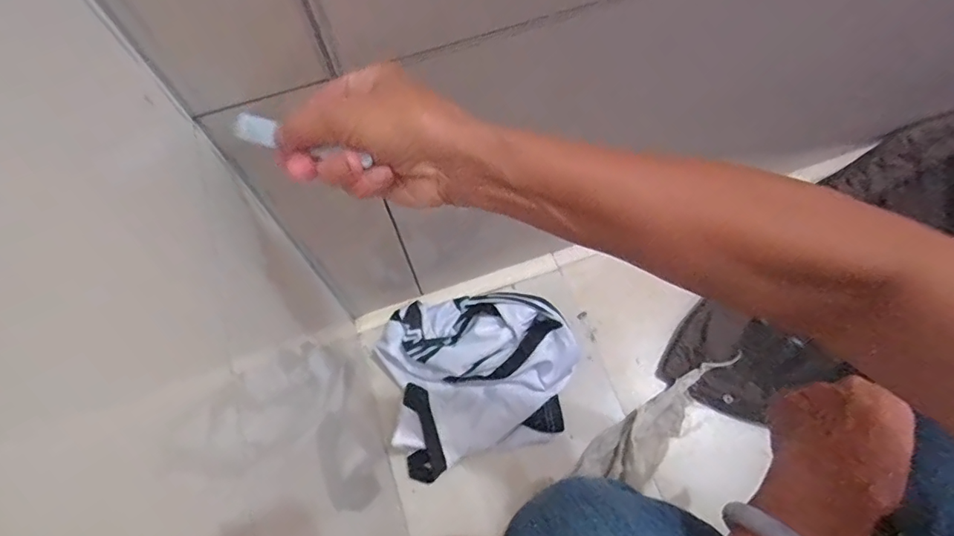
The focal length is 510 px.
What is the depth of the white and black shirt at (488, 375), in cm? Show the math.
Edge pixels: (372, 352), (579, 351)
True span ≈ 25.2 cm
Apparent span = √((579 - 372)² + (352 - 351)²) = 207 px
Distance from the camera = focal length × true span / apparent span = 510 × 25.2 / 207 = 62.1 cm
